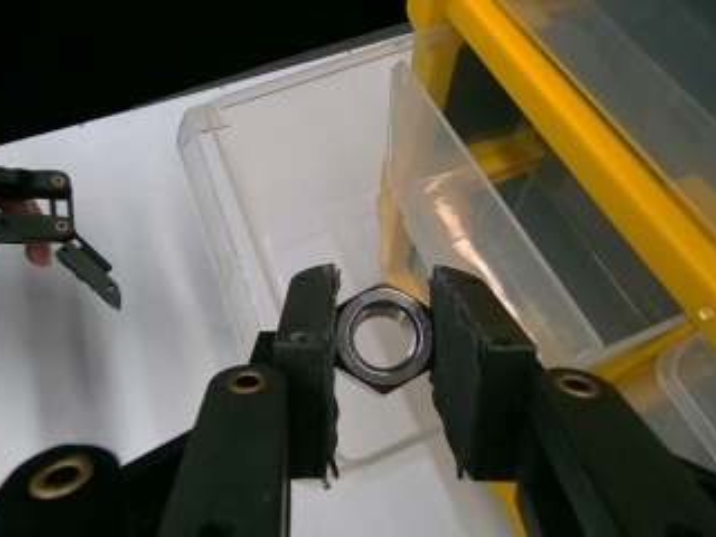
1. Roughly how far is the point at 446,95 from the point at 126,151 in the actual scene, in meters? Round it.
Estimated: 0.30 meters.
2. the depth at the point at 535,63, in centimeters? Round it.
It's roughly 13 centimeters from the lens.
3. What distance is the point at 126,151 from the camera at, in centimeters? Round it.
39 centimeters, roughly.
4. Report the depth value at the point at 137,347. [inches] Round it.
I'd say 12 inches.
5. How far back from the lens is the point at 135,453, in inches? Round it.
11 inches, roughly.
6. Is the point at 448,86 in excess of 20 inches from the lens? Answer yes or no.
no
